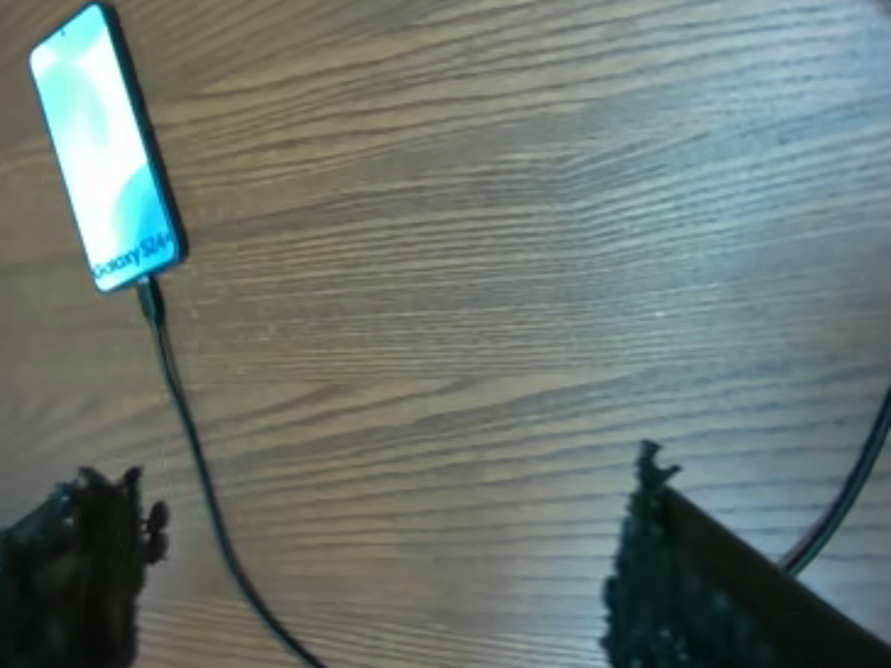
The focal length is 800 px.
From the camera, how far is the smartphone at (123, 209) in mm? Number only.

454

